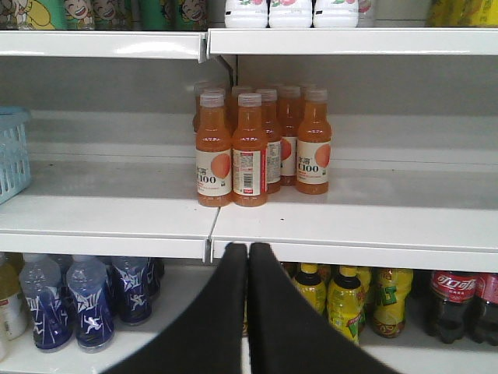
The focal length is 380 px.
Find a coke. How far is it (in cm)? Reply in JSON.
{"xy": [450, 287], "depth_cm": 73.5}
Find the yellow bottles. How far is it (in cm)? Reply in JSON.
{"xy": [347, 301], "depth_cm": 68.2}
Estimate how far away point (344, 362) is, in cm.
6.1
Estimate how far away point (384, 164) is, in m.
0.877
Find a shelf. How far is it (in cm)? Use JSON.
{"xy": [350, 227], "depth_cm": 62.4}
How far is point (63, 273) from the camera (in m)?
0.756
